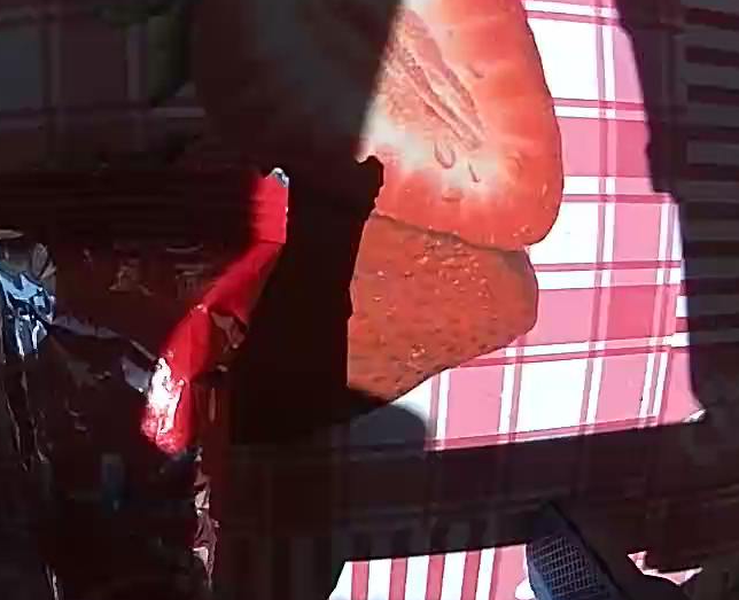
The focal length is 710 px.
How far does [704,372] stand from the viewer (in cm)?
12.4

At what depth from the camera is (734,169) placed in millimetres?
113

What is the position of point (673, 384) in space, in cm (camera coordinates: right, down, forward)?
(5.7, 1.5, 12.3)

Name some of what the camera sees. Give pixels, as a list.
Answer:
- red snack packet (153, 427)

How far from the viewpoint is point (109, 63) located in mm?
90

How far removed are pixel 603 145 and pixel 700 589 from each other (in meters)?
0.102

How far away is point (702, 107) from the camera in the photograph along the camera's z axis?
0.109 m

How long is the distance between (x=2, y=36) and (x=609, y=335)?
0.107m

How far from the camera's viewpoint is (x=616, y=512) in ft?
0.420

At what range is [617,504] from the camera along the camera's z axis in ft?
0.418

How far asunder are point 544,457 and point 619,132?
0.056 metres

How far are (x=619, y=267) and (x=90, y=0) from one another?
9.2cm

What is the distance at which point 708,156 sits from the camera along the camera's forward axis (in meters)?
0.111

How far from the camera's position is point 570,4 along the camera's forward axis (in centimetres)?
9.9

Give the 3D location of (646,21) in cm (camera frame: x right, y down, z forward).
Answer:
(4.7, -4.4, 10.2)
